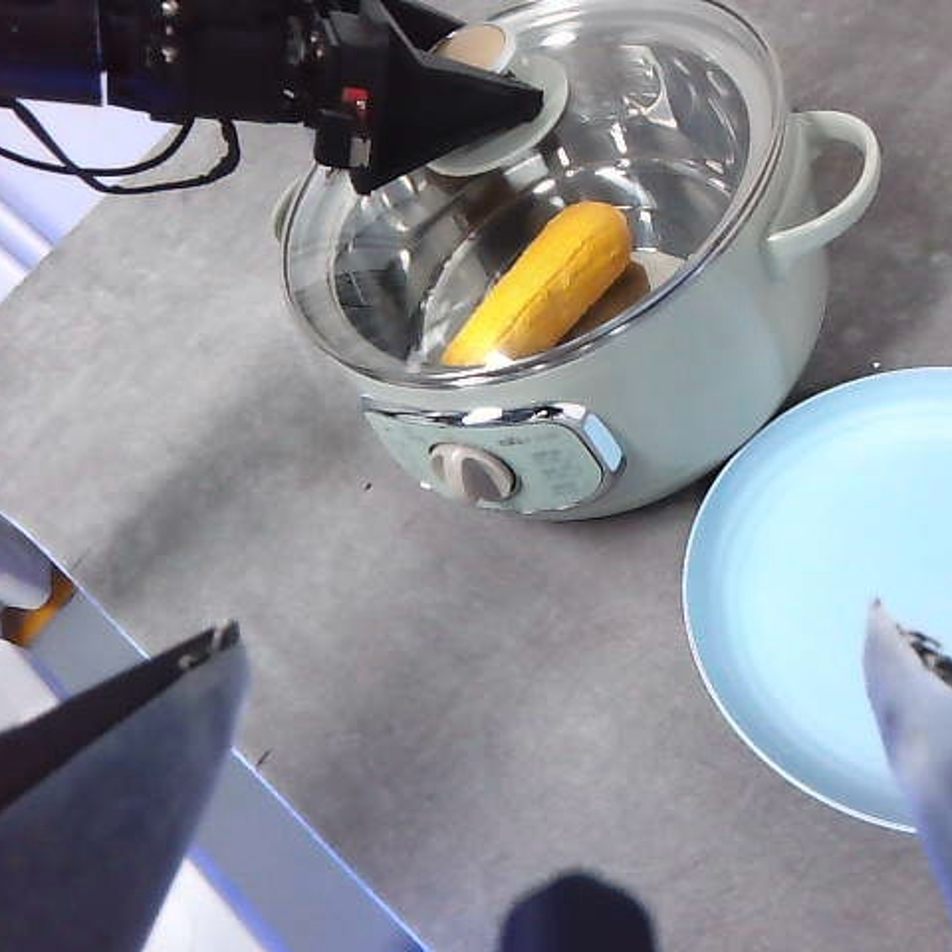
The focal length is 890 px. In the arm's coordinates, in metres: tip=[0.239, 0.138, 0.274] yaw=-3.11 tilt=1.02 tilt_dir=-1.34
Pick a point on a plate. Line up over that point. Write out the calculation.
Plate: pixel (945, 578)
Where the gripper would land: (772, 931)
Gap right in the image ~ 0.091 m
Gap up in the image ~ 0.127 m
Image right, in the arm's axes = (cos(yaw), sin(yaw)) = (cos(-3.11), sin(-3.11)) = (-1.000, -0.032)
Image up, in the arm's axes = (-sin(yaw), cos(yaw)) = (0.032, -1.000)
Move = gap right * image right + gap up * image up = 0.091 * (-1.000, -0.032) + 0.127 * (0.032, -1.000) = (-0.087, -0.130) m
Target = tip + move = (0.239, 0.138) + (-0.087, -0.130) = (0.152, 0.008) m
Length of the move = sqrt((-0.087)**2 + (-0.130)**2) = 0.156 m
Lined up before the move (within 0.02 m)? 0.156 >= 0.02, so no
